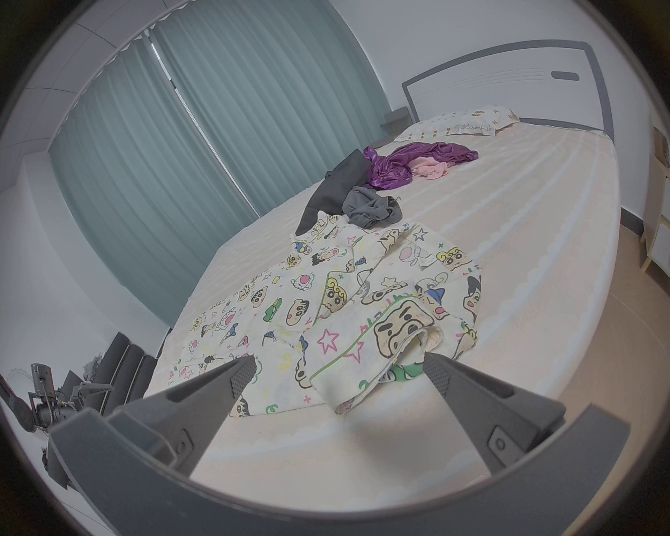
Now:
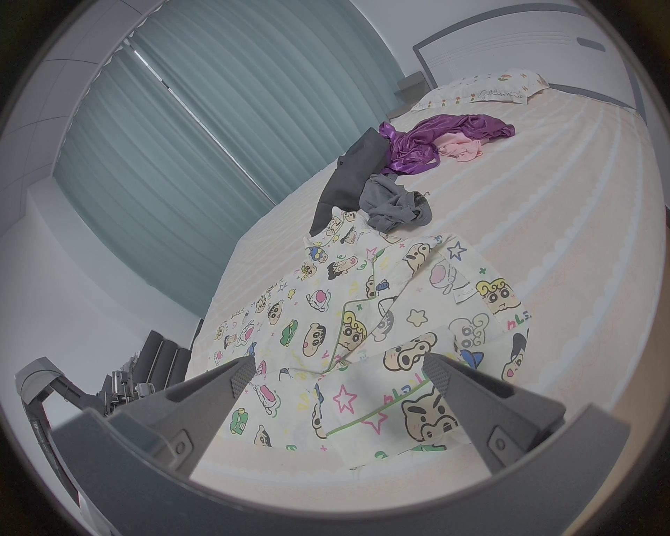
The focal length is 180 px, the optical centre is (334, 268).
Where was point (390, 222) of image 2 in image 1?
[368, 219]
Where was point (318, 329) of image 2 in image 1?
[302, 303]
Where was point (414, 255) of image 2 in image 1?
[386, 237]
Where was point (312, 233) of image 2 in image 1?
[298, 233]
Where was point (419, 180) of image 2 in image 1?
[394, 193]
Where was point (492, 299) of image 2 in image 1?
[449, 262]
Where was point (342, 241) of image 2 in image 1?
[326, 237]
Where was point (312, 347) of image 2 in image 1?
[295, 317]
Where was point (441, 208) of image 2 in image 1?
[409, 211]
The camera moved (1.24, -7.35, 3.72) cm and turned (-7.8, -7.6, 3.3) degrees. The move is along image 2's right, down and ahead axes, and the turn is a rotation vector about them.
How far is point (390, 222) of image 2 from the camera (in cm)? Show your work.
Same point in image 1: (368, 219)
Lens distortion: small
Corrected for the turn = (368, 219) rotated by (7.8, 7.6, -3.3) degrees = (392, 186)
Shift in y = 186 - 222 = -36 px
Pixels from centre = 186 - 268 = -82 px
Depth = (focal length * move down - pixels from centre * move ahead) / shift = (180 * (-7.35) - (-82) * 3.72) / (-36) = (-1323 - (-305.04)) / (-36) = -1017.96 / (-36) = 28.3 cm
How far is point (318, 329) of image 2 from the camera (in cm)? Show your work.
Same point in image 1: (302, 303)
Lens distortion: small
Corrected for the turn = (302, 303) rotated by (7.8, 7.6, -3.3) degrees = (328, 279)
Shift in y = 279 - 329 = -50 px
Pixels from centre = 279 - 268 = 11 px
Depth = (focal length * move down - pixels from centre * move ahead) / shift = (180 * (-7.35) - 11 * 3.72) / (-50) = (-1323 - 40.92) / (-50) = -1363.92 / (-50) = 27.3 cm
